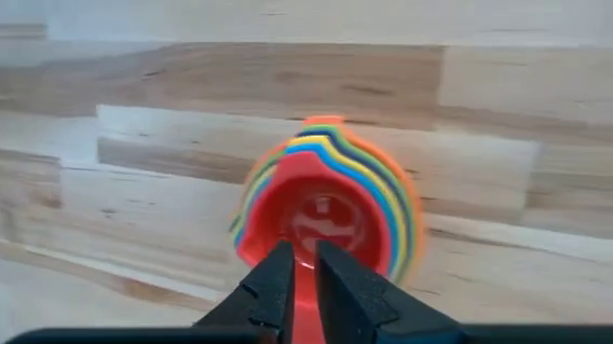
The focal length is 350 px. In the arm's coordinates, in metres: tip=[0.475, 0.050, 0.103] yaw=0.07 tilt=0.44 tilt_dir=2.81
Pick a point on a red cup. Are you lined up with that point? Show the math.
Red cup: at (319, 225)
Where the gripper would land: (339, 220)
Offset right in the picture ~ -0.009 m
Offset up in the picture ~ -0.003 m
Picture right, in the arm's axes = (cos(yaw), sin(yaw)) = (cos(0.07), sin(0.07)) = (0.998, 0.070)
Picture up, in the arm's axes = (-sin(yaw), cos(yaw)) = (-0.070, 0.998)
Move = offset right * picture right + offset up * picture up = -0.009 * (0.998, 0.070) + (-0.003) * (-0.070, 0.998) = (-0.009, -0.004) m
Target = tip + move = (0.475, 0.050) + (-0.009, -0.004) = (0.466, 0.046) m
Distance to move = sqrt((-0.009)**2 + (-0.004)**2) = 0.010 m
Lined up (within 0.02 m)? 0.010 < 0.02, so yes
